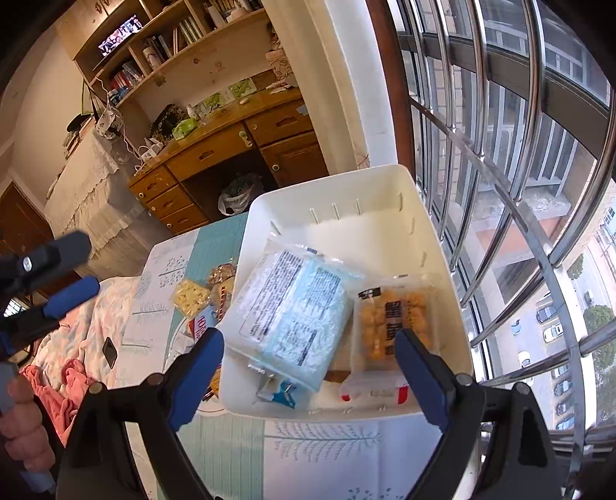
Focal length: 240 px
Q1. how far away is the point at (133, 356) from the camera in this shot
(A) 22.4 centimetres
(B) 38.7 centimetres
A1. B

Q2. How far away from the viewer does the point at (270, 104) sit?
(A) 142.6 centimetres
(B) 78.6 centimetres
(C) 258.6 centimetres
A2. B

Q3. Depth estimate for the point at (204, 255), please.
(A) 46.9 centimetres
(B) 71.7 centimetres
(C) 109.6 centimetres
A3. A

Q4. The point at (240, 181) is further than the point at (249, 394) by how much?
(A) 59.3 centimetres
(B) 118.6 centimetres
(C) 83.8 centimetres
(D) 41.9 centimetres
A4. B

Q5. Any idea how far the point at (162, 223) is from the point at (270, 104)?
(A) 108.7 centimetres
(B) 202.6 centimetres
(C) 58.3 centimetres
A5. A

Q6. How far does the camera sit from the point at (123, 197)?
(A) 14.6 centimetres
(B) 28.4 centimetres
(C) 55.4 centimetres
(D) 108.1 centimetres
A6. D

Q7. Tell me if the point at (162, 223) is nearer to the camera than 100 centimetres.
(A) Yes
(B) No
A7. B

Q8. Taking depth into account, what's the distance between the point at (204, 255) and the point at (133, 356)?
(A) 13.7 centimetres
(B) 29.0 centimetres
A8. B

